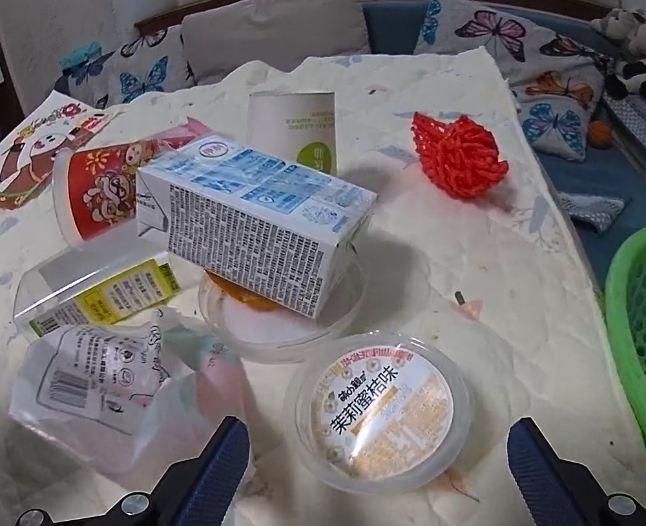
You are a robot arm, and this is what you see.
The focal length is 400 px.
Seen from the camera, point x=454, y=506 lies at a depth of 132 millimeters.
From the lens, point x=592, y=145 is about 952 millimeters away.
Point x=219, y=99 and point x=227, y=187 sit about 418 millimeters from each other.
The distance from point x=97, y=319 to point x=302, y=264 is 154 millimeters.
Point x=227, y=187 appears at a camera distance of 174 millimeters.
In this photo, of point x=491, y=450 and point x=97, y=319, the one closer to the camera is point x=491, y=450.
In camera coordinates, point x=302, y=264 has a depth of 163 millimeters.
